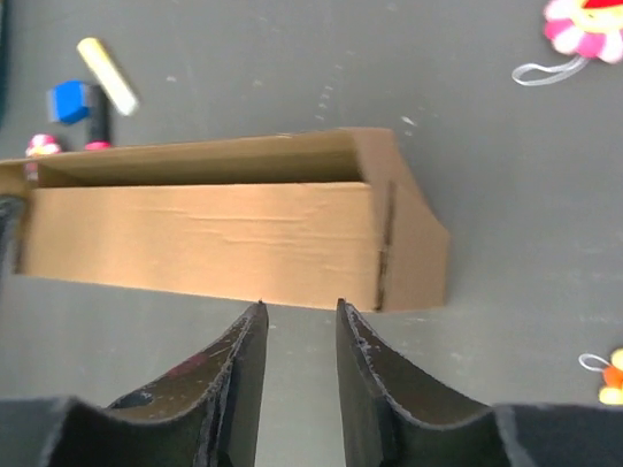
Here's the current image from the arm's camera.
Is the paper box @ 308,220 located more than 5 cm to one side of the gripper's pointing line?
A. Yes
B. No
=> B. No
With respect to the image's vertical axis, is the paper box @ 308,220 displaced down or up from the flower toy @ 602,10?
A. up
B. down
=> B. down
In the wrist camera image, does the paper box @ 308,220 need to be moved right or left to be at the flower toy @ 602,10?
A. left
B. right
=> B. right
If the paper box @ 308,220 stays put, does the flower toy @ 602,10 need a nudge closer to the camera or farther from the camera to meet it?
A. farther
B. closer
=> B. closer
